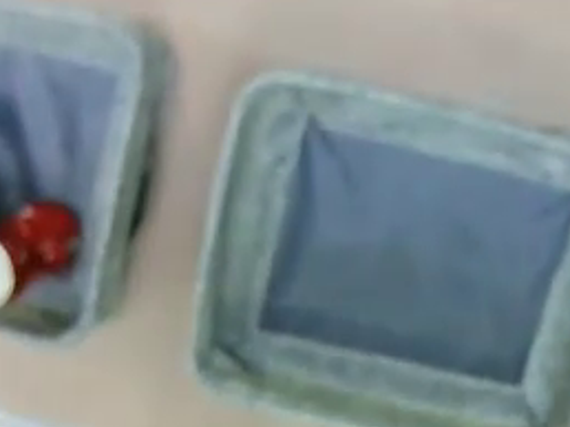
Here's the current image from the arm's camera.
depth to the spot at pixel 184,361	62.6 centimeters
measured depth of the spot at pixel 301,315	60.3 centimeters
estimated depth of the spot at pixel 16,63	60.3 centimeters
the spot at pixel 29,45 camera depth	59.8 centimeters
